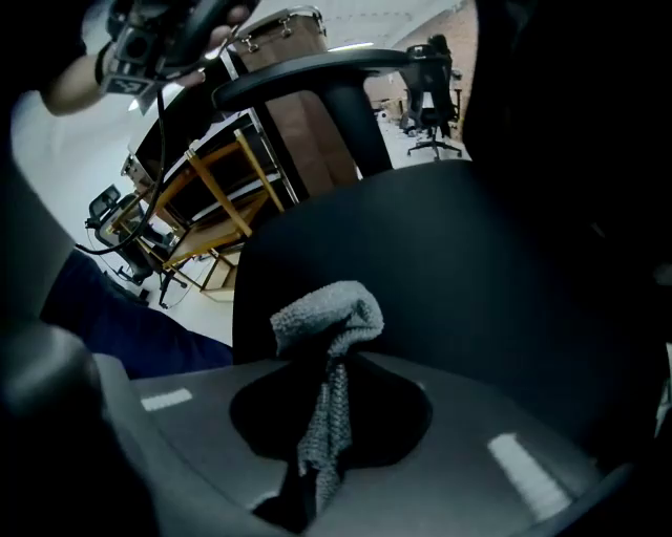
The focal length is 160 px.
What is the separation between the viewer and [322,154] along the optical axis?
592 millimetres

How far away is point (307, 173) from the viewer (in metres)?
0.622

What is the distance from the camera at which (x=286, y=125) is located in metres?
0.461

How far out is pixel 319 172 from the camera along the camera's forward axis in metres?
0.641

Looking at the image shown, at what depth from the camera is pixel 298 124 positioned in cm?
47.4

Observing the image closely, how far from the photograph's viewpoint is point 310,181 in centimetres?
65.2

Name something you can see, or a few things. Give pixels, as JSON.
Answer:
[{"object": "grey terry cloth", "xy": [328, 315]}]

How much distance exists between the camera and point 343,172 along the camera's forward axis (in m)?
0.648
